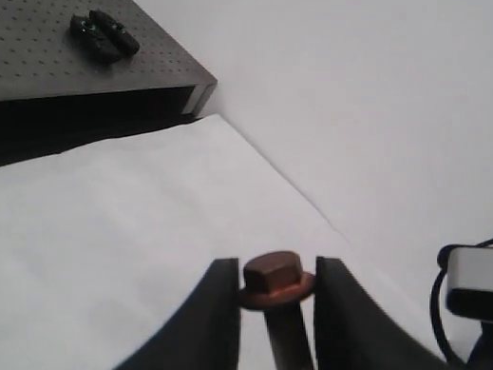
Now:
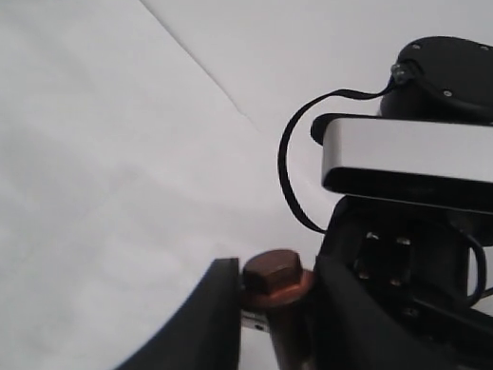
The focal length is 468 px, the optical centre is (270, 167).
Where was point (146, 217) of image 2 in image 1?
[251, 339]
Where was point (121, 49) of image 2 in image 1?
[226, 180]
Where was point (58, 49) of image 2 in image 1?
[176, 185]
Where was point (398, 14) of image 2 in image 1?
[485, 130]
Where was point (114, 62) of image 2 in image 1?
[221, 191]
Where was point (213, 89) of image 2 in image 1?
[308, 209]
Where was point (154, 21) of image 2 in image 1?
[253, 151]
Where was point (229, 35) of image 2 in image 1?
[320, 159]
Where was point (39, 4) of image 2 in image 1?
[161, 148]
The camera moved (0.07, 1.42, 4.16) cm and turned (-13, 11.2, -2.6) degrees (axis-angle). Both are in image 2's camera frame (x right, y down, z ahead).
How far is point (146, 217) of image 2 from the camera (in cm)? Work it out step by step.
Same point in image 1: (251, 339)
Lens distortion: small
Corrected for the turn = (251, 339) rotated by (13, -11.2, 2.6) degrees = (155, 226)
Shift in x = 155 - 146 = 9 px, too small to triangulate
Depth by eye ≈ 52.5 cm
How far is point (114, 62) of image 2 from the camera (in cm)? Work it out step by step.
Same point in image 1: (221, 191)
Lens distortion: small
Corrected for the turn = (221, 191) rotated by (13, -11.2, 2.6) degrees = (125, 78)
Shift in y = 78 - 62 = 16 px
Pixels from centre = 78 - 167 = -89 px
Depth = (focal length * move down - pixels from centre * move ahead) / shift = (468 * 1.42 - (-89) * 4.16) / 16 = (664.56 - (-370.24)) / 16 = 1034.8 / 16 = 64.7 cm
